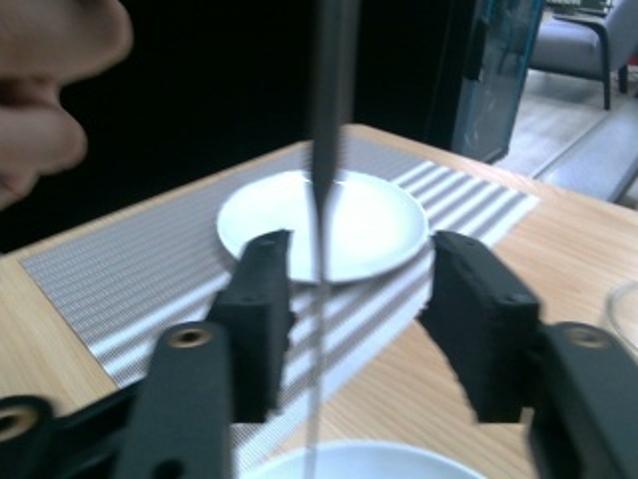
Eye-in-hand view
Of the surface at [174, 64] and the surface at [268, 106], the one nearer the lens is the surface at [174, 64].
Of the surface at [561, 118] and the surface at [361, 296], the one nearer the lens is the surface at [361, 296].
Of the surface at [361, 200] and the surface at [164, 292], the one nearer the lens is the surface at [164, 292].
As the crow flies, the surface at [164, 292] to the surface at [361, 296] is 16 centimeters.
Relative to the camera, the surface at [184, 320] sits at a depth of 33 centimeters.
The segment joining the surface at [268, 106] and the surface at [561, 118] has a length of 213 centimeters.
